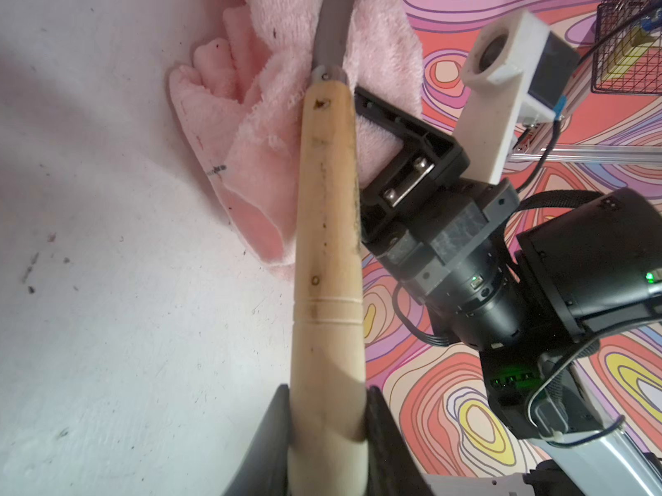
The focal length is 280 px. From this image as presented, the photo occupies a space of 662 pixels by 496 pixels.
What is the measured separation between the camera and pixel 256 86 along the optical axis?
0.395 ft

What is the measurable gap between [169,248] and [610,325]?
0.828ft

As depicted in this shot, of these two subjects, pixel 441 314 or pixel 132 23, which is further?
pixel 441 314

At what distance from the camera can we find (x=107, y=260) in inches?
4.55

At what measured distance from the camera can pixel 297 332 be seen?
7.6 centimetres

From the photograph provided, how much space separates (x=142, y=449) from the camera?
0.14 meters

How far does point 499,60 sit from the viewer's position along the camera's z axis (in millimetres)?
144

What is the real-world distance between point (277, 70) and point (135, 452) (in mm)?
186

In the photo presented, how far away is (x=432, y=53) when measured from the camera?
1.937 feet

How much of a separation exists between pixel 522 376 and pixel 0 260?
0.27m

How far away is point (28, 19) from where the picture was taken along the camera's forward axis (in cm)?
8.3

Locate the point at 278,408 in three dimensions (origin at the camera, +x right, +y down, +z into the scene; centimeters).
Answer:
(-1.3, 3.8, 7.0)

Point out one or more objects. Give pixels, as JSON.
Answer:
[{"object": "small grey-bladed sickle", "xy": [327, 257]}]

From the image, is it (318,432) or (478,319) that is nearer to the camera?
(318,432)

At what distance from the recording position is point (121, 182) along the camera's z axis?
0.383ft

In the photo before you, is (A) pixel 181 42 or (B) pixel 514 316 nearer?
(A) pixel 181 42

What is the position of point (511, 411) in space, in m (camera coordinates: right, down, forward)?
(0.122, 0.104, 0.194)

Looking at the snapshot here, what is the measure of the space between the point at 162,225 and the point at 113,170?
33 millimetres
